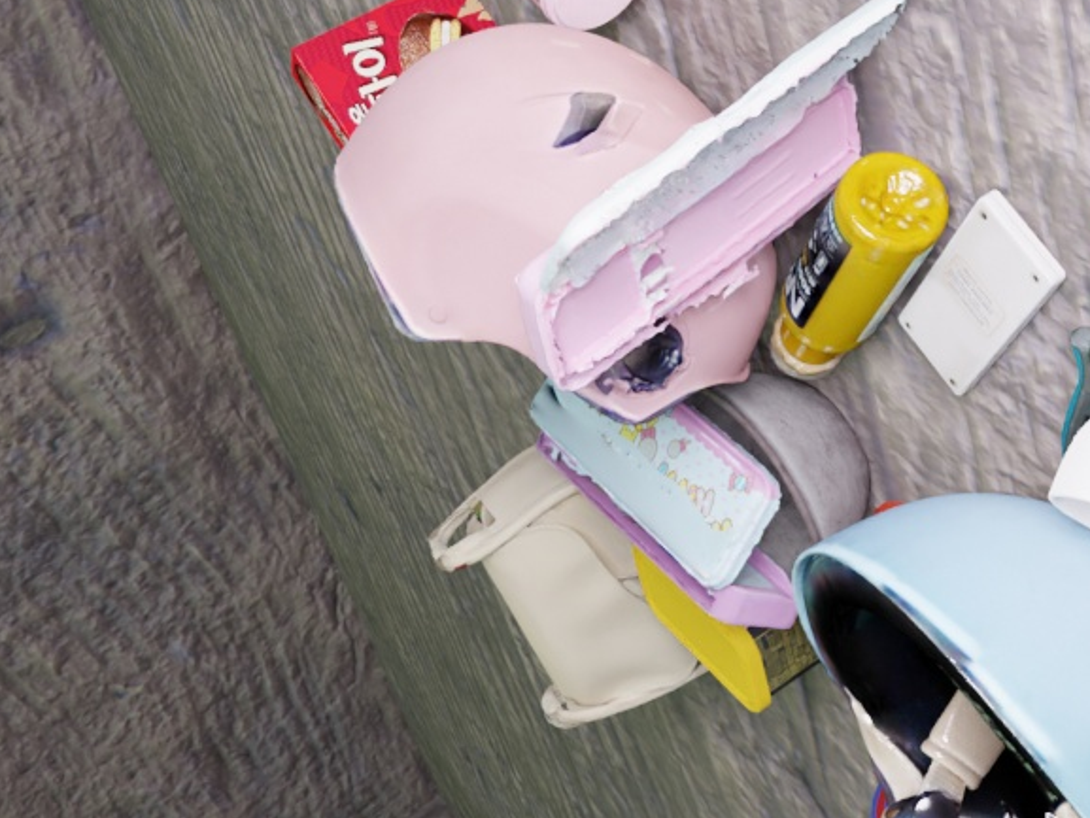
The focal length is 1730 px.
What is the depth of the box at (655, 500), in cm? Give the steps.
Edge pixels: (543, 384), (794, 623)
Real span ~ 21.0 cm
Apparent span = sqrt((794 - 543)**2 + (623 - 384)**2) = 347 px
Distance = focal length * real span / apparent span = 1730 * 21.0 / 347 = 104.7 cm
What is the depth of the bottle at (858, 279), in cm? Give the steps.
Edge pixels: (925, 163), (781, 371)
Real span ~ 12.8 cm
Apparent span = sqrt((925 - 781)**2 + (371 - 163)**2) = 253 px
Distance = focal length * real span / apparent span = 1730 * 12.8 / 253 = 87.5 cm
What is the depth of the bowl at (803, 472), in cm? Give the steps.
Edge pixels: (698, 394), (790, 573)
Real span ~ 12.1 cm
Apparent span = sqrt((790 - 698)**2 + (573 - 394)**2) = 201 px
Distance = focal length * real span / apparent span = 1730 * 12.1 / 201 = 104.1 cm
